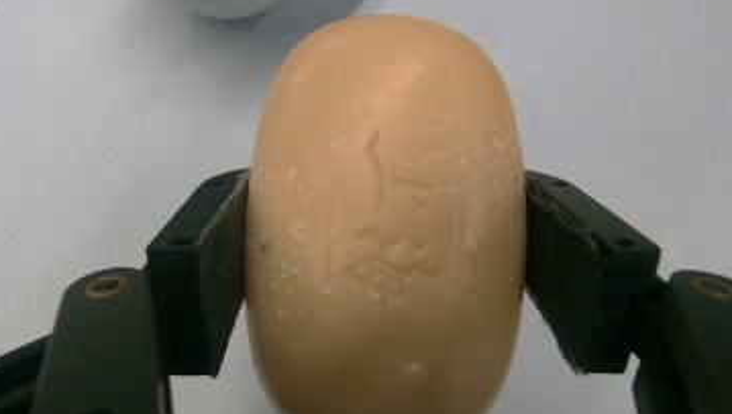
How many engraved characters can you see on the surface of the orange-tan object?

There are two engraved characters.

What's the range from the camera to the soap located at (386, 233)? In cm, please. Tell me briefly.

Relative to the camera, the soap located at (386, 233) sits at a depth of 7.5 centimetres.

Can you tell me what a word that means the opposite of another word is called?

An antonym

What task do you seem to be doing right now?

Gripping a bar of soap

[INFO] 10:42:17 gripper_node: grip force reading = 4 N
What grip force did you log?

4 N

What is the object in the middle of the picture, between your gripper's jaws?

A bar of soap

